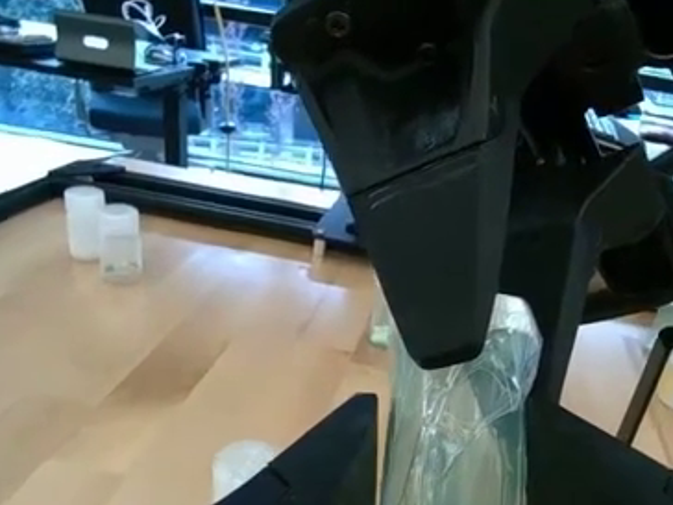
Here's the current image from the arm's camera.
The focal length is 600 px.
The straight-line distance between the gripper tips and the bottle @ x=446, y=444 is 1.3 centimetres.
